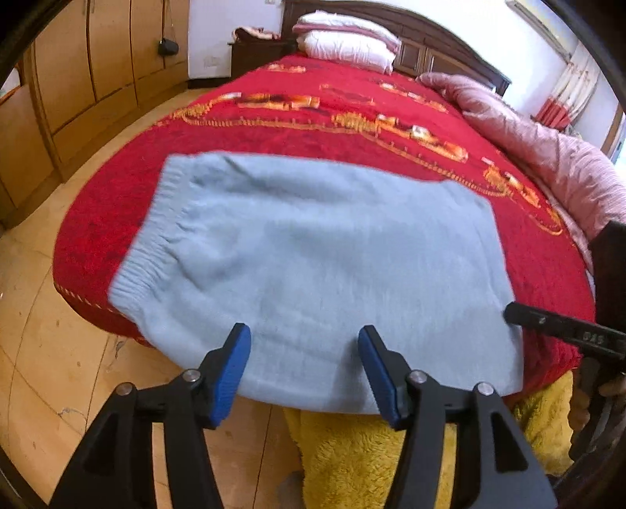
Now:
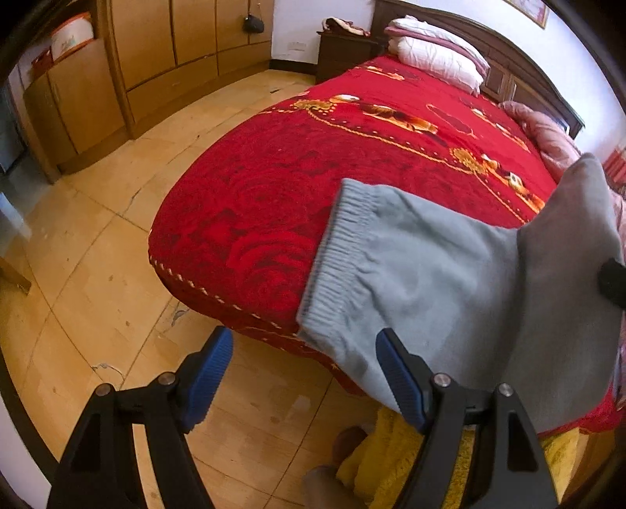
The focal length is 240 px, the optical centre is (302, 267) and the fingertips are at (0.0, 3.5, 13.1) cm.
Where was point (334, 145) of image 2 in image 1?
[197, 141]
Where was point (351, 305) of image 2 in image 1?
[157, 276]
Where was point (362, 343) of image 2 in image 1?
[176, 314]
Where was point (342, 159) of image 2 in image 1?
[198, 151]
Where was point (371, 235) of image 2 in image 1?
[188, 205]
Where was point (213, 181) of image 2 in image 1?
[91, 201]
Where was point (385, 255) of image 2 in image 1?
[207, 222]
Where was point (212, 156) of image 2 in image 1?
[92, 180]
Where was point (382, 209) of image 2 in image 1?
[204, 177]
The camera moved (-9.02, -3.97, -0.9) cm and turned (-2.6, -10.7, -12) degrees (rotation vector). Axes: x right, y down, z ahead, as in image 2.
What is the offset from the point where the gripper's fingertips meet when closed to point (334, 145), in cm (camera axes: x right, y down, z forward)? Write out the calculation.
In image 1: (197, 141)
Lens distortion: too large to triangulate
Estimated depth ~ 26.6 cm
Right of the camera ~ 3.9 cm
Down from the camera ~ -14.9 cm
From the fingertips = (right, down, depth) - fingertips = (3.9, -14.9, 26.6) - (0.0, 3.5, 13.1) = (3.9, -18.4, 13.5) cm
Between the fingers? no
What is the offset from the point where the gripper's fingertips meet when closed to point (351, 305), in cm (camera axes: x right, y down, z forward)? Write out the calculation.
In image 1: (157, 276)
Lens distortion: too large to triangulate
Estimated depth ~ 14.6 cm
Right of the camera = (x - centre x) * depth / focal length = (351 - 302) * 14.6 / 240 = 3.0 cm
Down from the camera = (y - centre y) * depth / focal length = (305 - 267) * 14.6 / 240 = 2.3 cm
From the fingertips = (right, down, depth) - fingertips = (3.0, 2.3, 14.6) - (0.0, 3.5, 13.1) = (3.0, -1.2, 1.5) cm
Between the fingers? no
